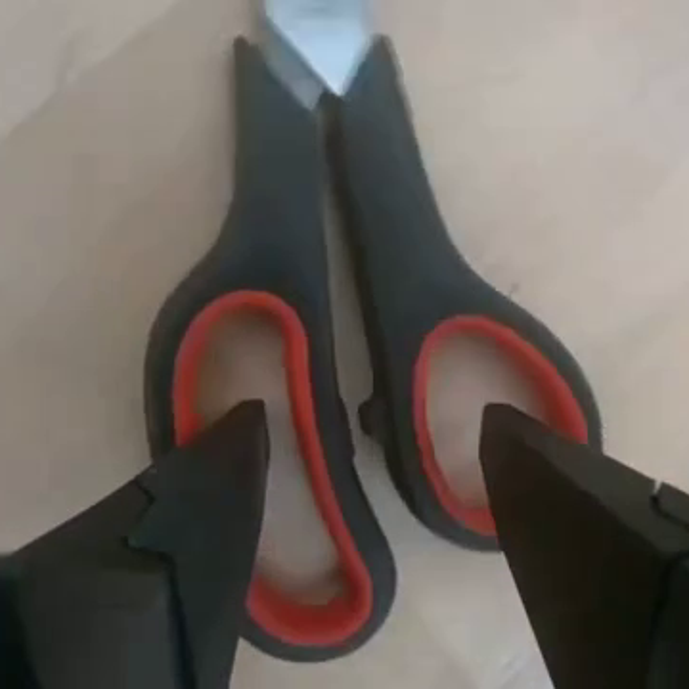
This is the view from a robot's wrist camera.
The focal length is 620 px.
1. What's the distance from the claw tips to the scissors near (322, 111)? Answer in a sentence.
Distance from the claw tips to the scissors near (322, 111) is estimated at 57 mm.
